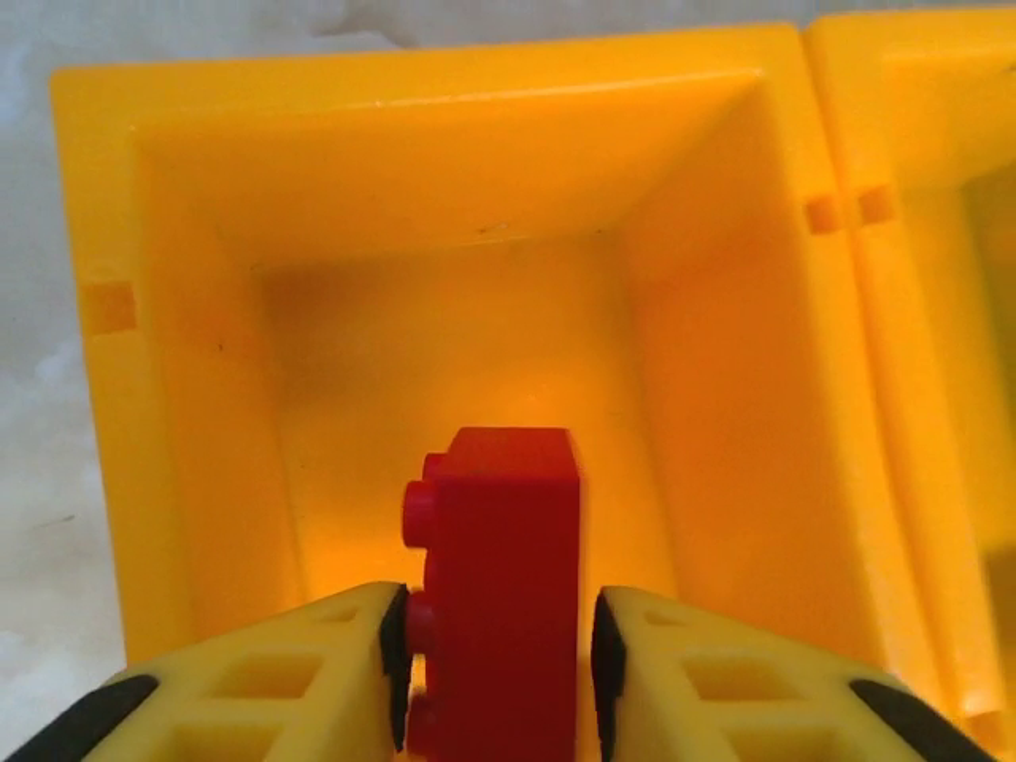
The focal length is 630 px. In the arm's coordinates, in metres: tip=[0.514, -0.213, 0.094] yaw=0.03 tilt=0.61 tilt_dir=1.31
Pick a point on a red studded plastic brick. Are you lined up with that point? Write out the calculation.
Red studded plastic brick: at (492, 508)
Where the gripper would land if lowered straight down: (502, 614)
Offset right in the image ≈ -0.004 m
Offset up in the image ≈ 0.017 m
Image right, in the arm's axes = (cos(yaw), sin(yaw)) = (cos(0.03), sin(0.03)) = (1.000, 0.030)
Image up, in the arm's axes = (-sin(yaw), cos(yaw)) = (-0.030, 1.000)
Move = offset right * image right + offset up * image up = -0.004 * (1.000, 0.030) + 0.017 * (-0.030, 1.000) = (-0.005, 0.017) m
New position = tip + move = (0.514, -0.213) + (-0.005, 0.017) = (0.509, -0.196) m
Distance to move = sqrt((-0.005)^2 + 0.017^2) = 0.018 m
Lined up (within 0.02 m)? 0.018 < 0.02, so yes
